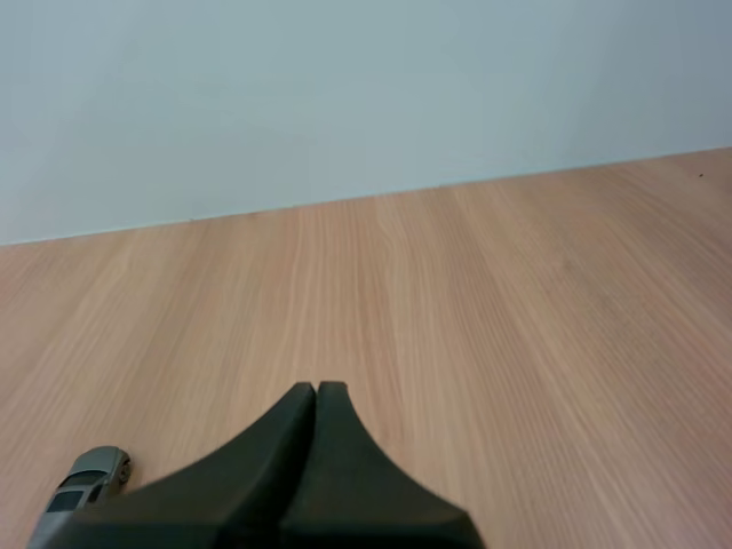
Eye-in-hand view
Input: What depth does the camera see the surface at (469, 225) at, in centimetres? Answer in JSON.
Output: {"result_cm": 40.7}
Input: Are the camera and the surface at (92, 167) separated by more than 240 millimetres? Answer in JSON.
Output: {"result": true}
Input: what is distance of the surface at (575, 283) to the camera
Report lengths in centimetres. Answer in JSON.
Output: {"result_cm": 32.5}
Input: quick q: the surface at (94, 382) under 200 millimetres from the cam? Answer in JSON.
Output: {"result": false}
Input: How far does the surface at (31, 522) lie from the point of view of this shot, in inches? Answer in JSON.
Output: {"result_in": 8.9}
